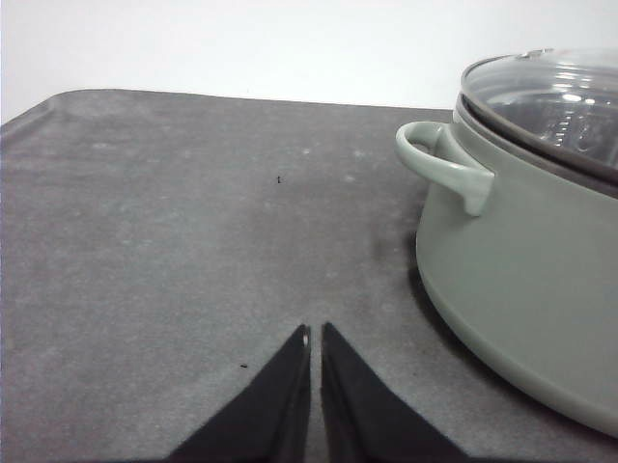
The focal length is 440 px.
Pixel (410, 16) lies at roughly 26.0 inches from the camera.
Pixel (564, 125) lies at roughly 12.8 inches from the camera.
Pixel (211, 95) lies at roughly 28.2 inches from the camera.
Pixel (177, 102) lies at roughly 26.5 inches from the camera.
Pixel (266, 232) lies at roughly 15.2 inches from the camera.
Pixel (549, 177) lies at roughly 7.5 inches from the camera.
